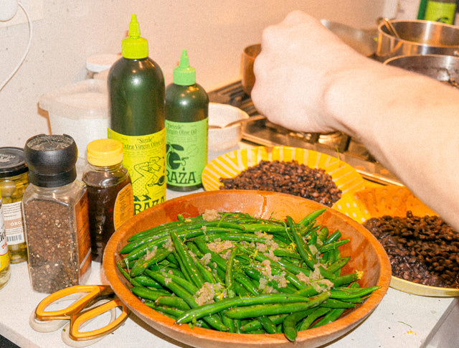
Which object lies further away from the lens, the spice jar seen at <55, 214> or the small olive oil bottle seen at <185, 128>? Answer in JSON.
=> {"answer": "small olive oil bottle"}
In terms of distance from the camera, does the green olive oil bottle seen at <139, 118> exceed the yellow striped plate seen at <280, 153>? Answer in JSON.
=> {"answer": false}
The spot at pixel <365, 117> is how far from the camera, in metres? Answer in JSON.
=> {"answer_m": 0.850}
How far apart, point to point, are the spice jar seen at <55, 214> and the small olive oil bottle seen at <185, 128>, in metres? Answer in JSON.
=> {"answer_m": 0.275}
